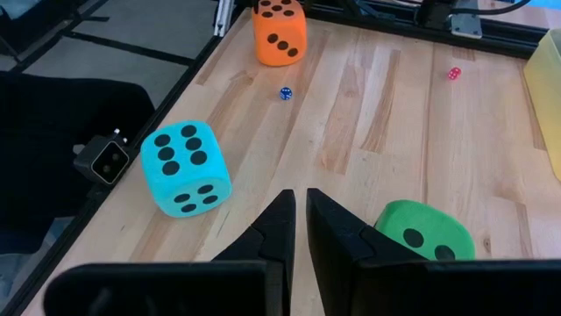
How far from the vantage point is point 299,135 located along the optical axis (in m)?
0.405

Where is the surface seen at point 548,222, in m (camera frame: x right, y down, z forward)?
(0.317, 0.078, 0.332)

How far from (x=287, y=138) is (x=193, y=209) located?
0.522ft

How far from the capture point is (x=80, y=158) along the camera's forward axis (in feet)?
1.061

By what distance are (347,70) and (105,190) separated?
1.317ft

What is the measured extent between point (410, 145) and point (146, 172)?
335 mm

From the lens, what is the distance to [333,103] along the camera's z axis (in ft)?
1.438

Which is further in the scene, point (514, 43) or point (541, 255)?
point (514, 43)

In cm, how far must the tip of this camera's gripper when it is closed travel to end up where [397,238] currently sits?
17.2

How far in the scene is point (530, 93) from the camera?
0.434m

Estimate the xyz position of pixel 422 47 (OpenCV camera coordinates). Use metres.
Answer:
(0.261, -0.196, 0.513)

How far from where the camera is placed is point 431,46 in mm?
514

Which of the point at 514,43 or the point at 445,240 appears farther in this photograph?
the point at 514,43

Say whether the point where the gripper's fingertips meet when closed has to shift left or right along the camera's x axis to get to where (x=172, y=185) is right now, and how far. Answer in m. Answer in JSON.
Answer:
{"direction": "left", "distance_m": 0.114}

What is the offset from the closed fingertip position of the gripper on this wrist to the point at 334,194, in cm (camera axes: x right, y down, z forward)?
(5.9, 2.9, 24.5)

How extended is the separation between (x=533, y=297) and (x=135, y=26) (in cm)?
242.4

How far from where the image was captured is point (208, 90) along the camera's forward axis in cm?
45.5

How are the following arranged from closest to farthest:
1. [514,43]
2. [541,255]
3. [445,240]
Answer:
[445,240] → [541,255] → [514,43]

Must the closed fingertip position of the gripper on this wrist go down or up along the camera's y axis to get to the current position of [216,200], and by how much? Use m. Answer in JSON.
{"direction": "down", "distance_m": 0.033}

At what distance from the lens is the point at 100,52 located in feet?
6.082

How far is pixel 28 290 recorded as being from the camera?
11.54 inches

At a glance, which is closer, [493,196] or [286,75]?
[493,196]

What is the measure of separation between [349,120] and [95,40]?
2145 millimetres

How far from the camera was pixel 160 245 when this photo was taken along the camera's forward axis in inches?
12.60

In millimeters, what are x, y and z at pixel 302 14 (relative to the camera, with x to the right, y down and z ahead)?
(37, -214, 431)

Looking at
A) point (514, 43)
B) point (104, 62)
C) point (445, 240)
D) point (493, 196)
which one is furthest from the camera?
point (104, 62)

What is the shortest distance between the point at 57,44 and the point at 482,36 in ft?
7.847
